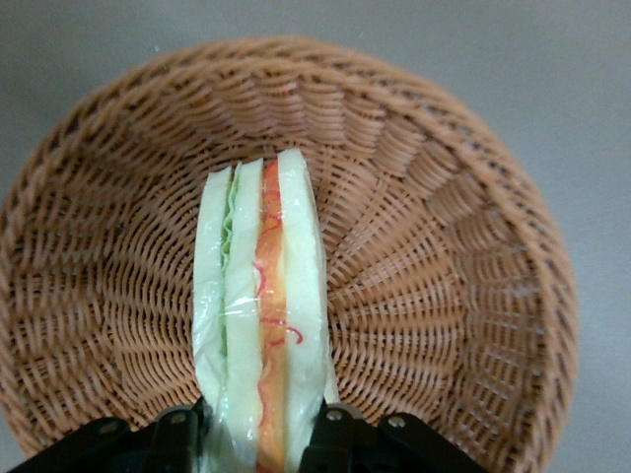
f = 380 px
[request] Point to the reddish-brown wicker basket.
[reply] [463, 296]
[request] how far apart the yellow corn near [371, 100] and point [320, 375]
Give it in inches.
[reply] I can't spot any yellow corn.
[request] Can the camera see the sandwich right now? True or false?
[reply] true
